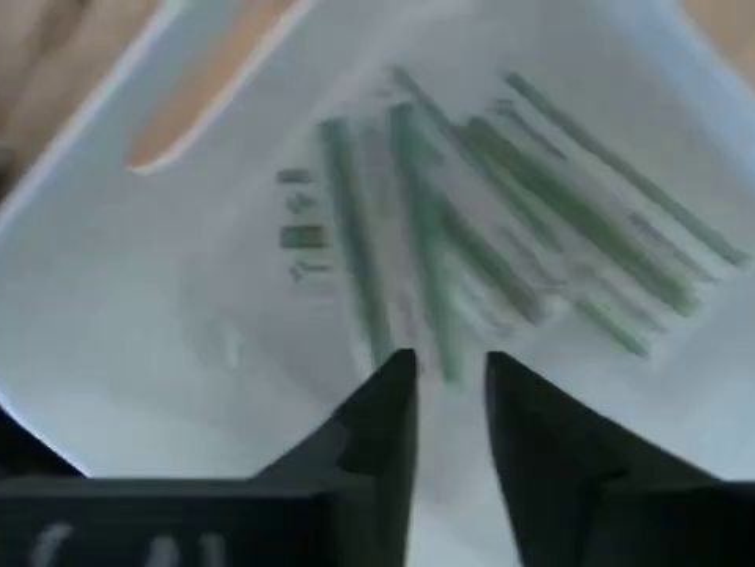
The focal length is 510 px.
Relative to my fingertips, how far to the side is the narrow pale greenish strip packet at (560, 118) (centimeters)? Leave out the unit. Count left as positive. -> -3.6
Camera-to-white bin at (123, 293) range (centimeters)? Leave out the unit. -> 15.6
hmm, the white bin... left of my hand or right? -> left
How far above or below the gripper's pointing line is the narrow pale greenish strip packet at (560, 118) in the wrist camera image (centimeters)? Leave out the unit. Count up as positive. -> 5.1
After going 20cm forward, am I still short of the narrow pale greenish strip packet at (560, 118)? -> No
